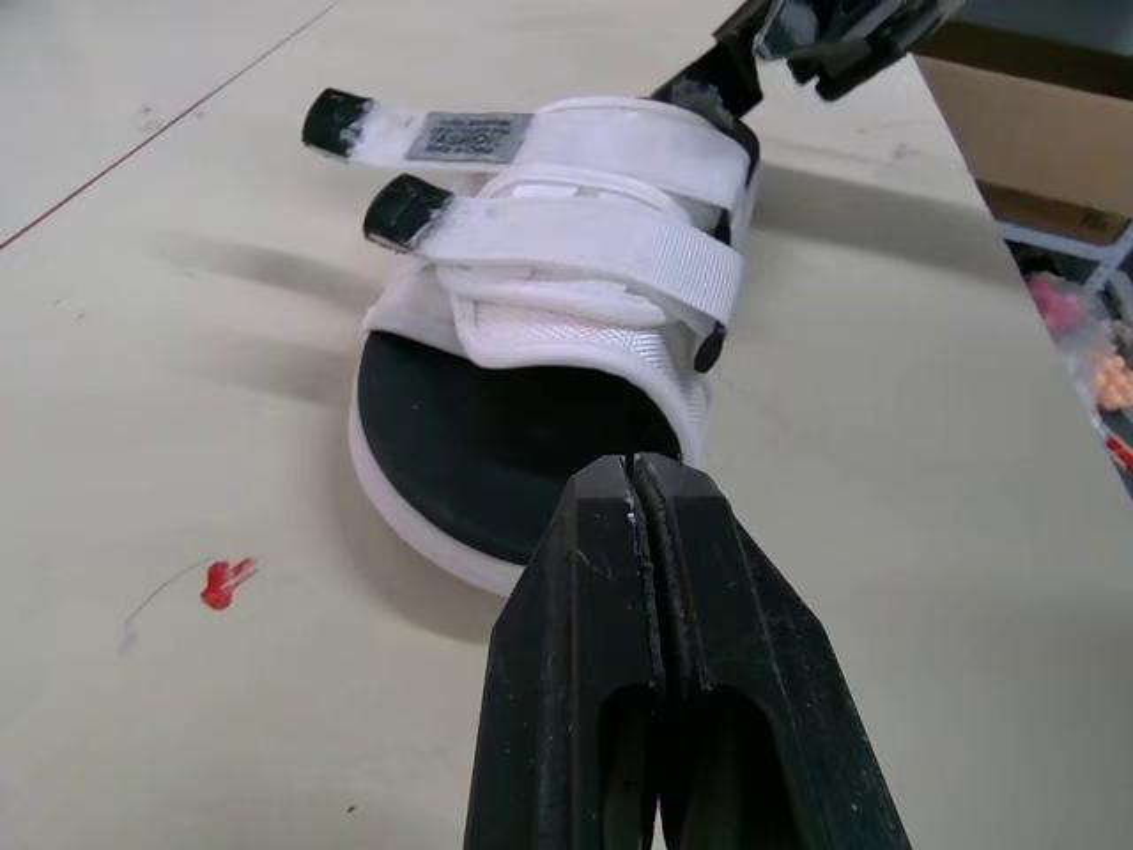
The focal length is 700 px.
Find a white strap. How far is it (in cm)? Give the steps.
Pixel: (585, 238)
Opposite edges: (443, 215), (740, 277)
Apparent span = sqrt((740 - 443)^2 + (277 - 215)^2) = 303 px
Physical span: about 8.5 cm
Depth = focal length * physical span / apparent span = 700 * 8.5 / 303 = 19.6 cm
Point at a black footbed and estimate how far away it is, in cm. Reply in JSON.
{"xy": [478, 447], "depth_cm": 18.5}
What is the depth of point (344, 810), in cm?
13.9
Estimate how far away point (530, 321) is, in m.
0.178
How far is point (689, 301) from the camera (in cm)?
17.5
